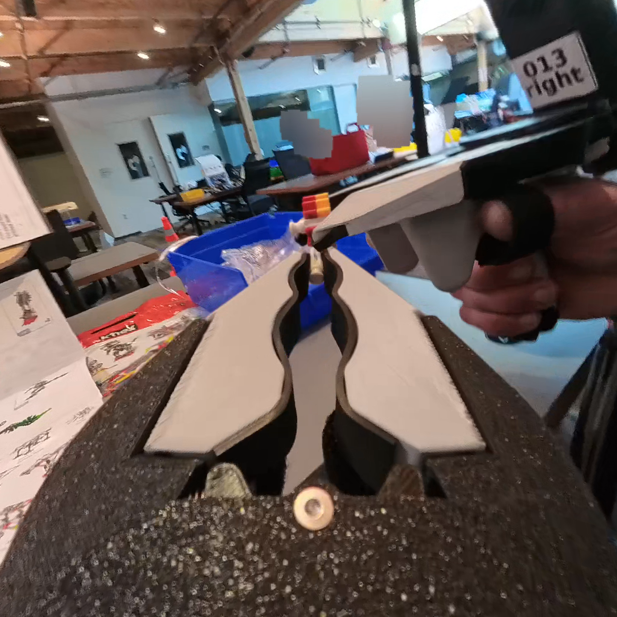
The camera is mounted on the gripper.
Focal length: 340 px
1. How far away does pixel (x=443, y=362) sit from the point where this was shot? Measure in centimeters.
About 8.1 centimeters.
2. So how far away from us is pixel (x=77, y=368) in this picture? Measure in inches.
About 16.8 inches.
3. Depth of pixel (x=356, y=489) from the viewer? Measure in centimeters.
About 20.4 centimeters.
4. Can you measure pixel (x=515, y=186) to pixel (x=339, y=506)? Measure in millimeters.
About 150 millimeters.
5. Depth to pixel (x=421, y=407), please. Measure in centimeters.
About 7.1 centimeters.
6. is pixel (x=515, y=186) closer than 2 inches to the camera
No.
